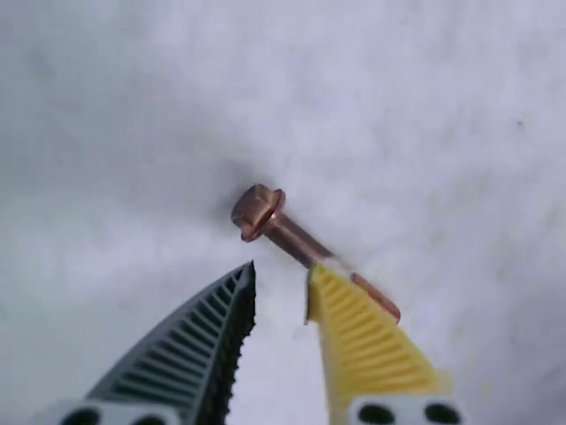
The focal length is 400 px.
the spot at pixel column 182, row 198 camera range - 0.141 m
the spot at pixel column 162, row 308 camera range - 0.154 m
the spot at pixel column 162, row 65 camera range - 0.126 m
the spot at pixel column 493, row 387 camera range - 0.171 m
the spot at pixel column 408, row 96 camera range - 0.131 m
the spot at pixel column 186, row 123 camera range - 0.132 m
